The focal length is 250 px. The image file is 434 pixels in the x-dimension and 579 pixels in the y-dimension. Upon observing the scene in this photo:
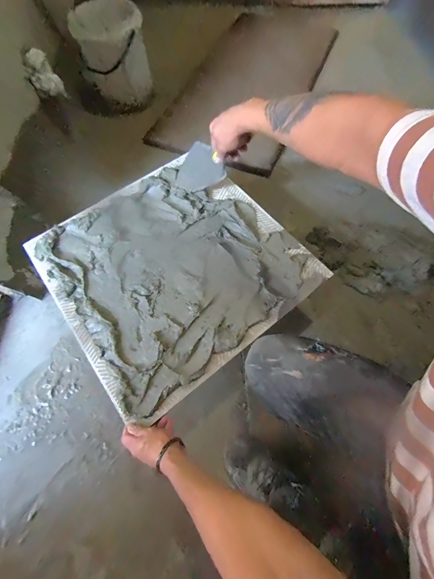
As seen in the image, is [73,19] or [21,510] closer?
[21,510]

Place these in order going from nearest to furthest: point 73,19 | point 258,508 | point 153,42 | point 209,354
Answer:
point 258,508, point 209,354, point 73,19, point 153,42

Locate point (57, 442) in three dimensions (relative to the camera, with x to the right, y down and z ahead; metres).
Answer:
(-0.450, 0.429, 0.710)

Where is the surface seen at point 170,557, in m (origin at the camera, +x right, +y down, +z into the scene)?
(-0.110, 0.630, 0.592)

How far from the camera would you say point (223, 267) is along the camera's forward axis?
2.127ft

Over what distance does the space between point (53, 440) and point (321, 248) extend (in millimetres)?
1007

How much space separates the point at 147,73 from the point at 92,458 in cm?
151.1

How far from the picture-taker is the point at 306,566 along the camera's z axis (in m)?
0.265

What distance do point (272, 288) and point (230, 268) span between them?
0.118 metres

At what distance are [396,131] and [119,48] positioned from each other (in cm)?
129.4

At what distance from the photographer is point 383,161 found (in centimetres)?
26.9

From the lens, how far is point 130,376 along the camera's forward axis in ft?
1.810

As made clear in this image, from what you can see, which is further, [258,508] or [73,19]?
[73,19]

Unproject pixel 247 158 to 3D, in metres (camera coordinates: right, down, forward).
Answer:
(0.122, -0.526, 1.012)

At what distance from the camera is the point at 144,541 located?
0.609 meters

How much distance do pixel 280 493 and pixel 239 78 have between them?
1.766m

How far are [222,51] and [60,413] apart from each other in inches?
67.73

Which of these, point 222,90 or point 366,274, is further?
point 222,90

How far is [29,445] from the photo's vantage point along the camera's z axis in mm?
707

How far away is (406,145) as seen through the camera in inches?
10.23

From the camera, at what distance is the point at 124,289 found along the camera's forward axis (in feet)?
2.090

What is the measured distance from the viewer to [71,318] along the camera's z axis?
0.617 m

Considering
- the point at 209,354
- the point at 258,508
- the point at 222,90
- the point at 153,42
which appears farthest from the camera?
the point at 222,90
